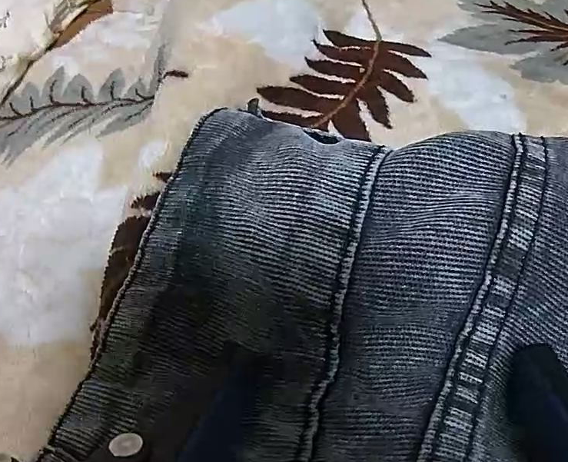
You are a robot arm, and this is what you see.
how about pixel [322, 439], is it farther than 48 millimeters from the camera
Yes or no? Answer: Yes
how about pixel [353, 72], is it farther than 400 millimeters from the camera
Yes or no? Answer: No
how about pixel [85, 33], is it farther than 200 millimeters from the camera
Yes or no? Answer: Yes
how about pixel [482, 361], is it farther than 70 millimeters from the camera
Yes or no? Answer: Yes
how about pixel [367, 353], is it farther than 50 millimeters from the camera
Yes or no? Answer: Yes
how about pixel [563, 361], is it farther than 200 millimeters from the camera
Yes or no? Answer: No
